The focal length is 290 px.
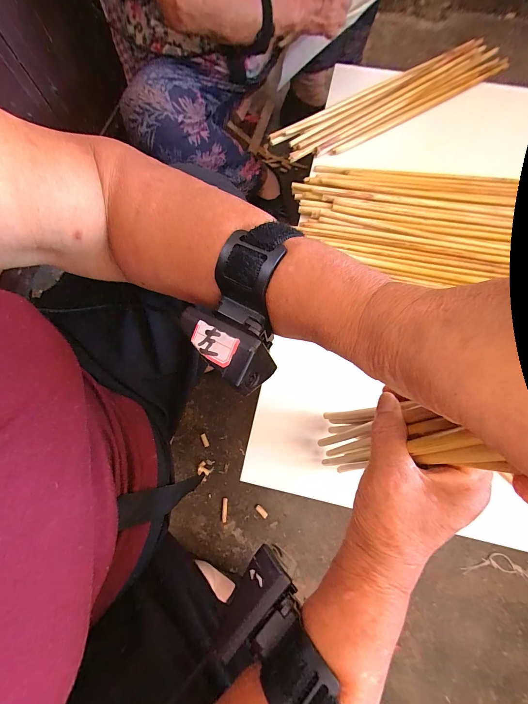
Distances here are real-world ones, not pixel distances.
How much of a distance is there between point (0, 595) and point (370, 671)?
196 mm

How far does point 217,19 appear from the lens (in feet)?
1.36

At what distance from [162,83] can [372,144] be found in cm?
41.1

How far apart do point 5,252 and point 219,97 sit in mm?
565

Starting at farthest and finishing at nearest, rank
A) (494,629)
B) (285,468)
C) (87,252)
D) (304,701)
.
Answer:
(494,629) → (285,468) → (87,252) → (304,701)

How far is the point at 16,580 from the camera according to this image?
15.0 centimetres

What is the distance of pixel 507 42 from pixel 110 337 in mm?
1147

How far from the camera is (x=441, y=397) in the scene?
3.88 inches

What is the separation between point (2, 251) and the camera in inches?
6.74

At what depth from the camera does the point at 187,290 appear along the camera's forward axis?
20.5 centimetres

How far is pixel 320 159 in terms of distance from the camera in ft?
1.91

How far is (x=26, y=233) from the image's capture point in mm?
165

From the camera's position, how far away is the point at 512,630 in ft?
1.72

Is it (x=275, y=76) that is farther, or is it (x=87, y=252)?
(x=275, y=76)

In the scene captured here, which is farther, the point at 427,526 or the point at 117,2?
the point at 117,2

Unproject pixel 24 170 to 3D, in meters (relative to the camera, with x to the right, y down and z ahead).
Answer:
(-0.126, -0.096, 0.151)

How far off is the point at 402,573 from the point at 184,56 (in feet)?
2.59

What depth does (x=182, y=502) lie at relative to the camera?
0.58 m

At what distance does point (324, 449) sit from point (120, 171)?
1.334 feet

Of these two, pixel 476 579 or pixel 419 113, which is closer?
pixel 476 579

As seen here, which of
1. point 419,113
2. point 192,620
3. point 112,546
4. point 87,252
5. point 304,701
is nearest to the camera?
point 304,701

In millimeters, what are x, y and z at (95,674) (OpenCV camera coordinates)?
(-144, 275, 243)

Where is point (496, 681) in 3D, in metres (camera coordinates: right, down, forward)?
(0.411, 0.583, 0.505)
